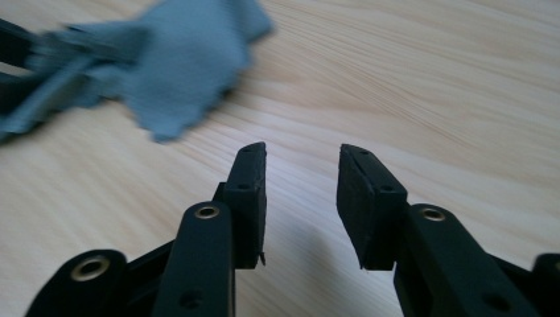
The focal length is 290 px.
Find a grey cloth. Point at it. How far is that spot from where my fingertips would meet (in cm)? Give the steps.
Where the fingertips would meet: pixel (302, 175), depth ≈ 11.2 cm
Grey cloth: pixel (161, 61), depth ≈ 16.0 cm
Ahead = object depth - fingertip depth = 16.0 - 11.2 = 4.8 cm
Right of the fingertips ≈ -7.5 cm
Down from the fingertips ≈ -6.1 cm
Total distance = √(ahead² + right² + down²) = √(4.8² + (-7.5)² + (-6.1)²) = 10.8 cm
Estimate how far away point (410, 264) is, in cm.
6.9
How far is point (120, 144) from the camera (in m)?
0.15
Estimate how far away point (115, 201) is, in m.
0.14
